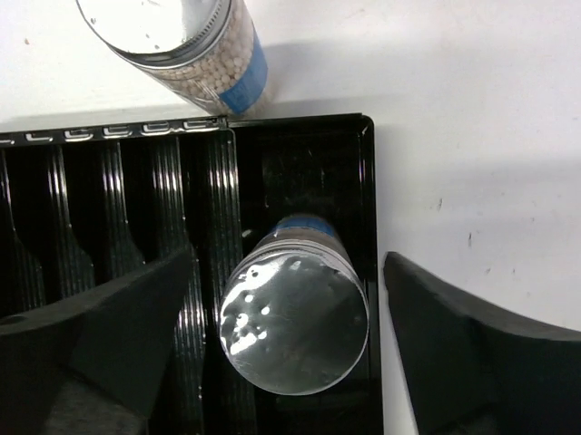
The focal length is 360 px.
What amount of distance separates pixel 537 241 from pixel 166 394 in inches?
12.55

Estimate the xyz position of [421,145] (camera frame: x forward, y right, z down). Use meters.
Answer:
(0.272, 0.095, -0.054)

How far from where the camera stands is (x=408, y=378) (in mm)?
114

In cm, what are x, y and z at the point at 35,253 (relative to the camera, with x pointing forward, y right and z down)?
(26.9, -20.0, 2.9)

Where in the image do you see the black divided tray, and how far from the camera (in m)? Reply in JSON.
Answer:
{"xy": [109, 195], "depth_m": 0.269}

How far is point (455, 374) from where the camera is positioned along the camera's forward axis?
0.264 feet

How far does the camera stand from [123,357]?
3.79 inches

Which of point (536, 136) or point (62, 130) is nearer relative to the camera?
point (62, 130)

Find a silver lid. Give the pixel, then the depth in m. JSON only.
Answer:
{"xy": [293, 317], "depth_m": 0.129}

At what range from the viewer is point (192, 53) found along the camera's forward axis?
0.454 ft

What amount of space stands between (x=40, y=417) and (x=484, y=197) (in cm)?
28.7

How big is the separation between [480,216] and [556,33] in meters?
0.14

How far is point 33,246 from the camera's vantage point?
10.48 inches

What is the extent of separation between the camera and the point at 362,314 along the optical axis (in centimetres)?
13.0

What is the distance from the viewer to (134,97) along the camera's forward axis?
276 millimetres

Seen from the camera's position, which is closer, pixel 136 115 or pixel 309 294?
pixel 309 294

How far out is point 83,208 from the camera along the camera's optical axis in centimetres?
26.1

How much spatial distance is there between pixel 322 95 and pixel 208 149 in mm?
96
